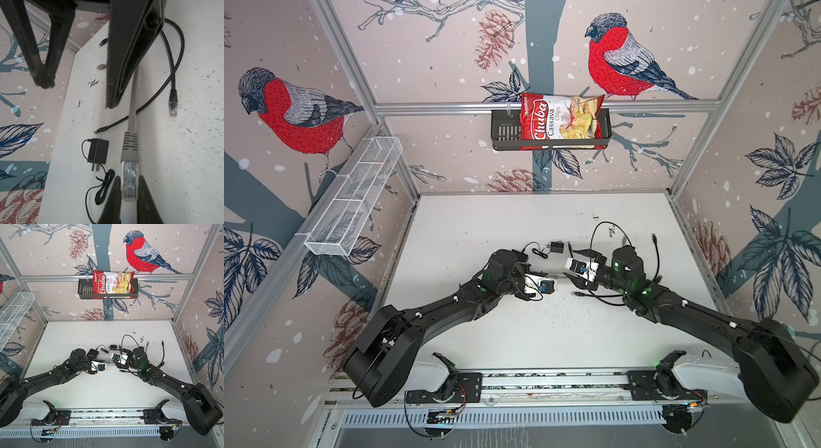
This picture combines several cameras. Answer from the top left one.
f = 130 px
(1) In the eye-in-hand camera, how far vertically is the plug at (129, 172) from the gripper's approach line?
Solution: 0.015 m up
